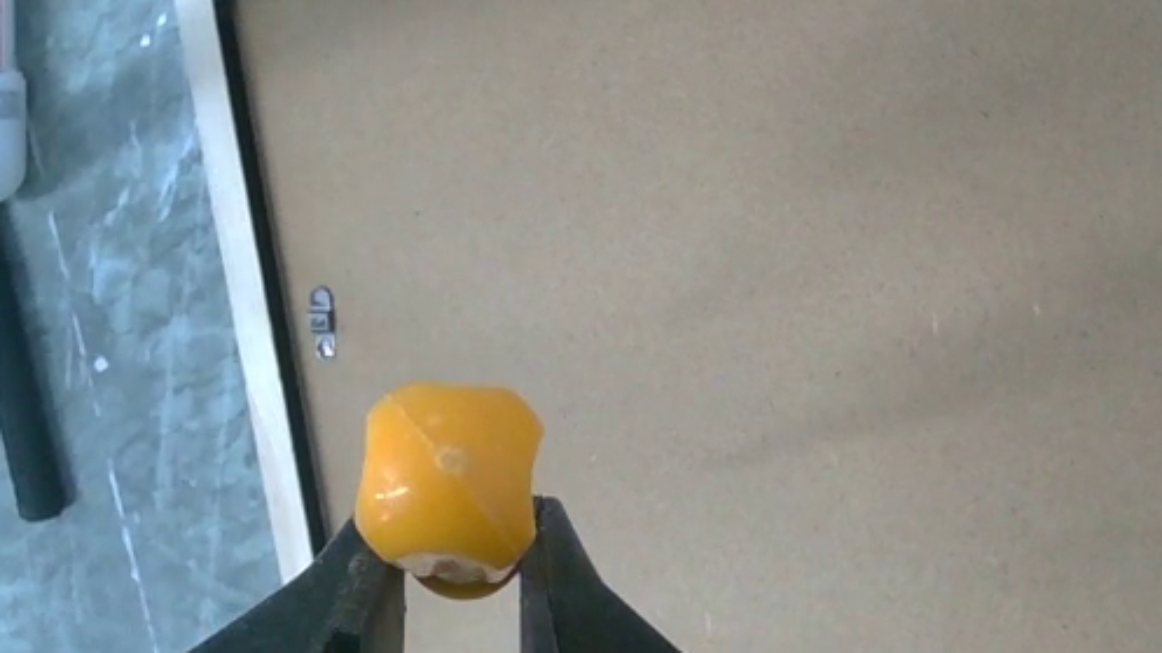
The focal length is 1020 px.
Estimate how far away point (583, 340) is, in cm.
28.0
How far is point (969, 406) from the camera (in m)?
0.23
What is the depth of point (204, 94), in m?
0.32
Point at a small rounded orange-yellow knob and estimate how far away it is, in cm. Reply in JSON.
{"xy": [443, 513], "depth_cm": 11.2}
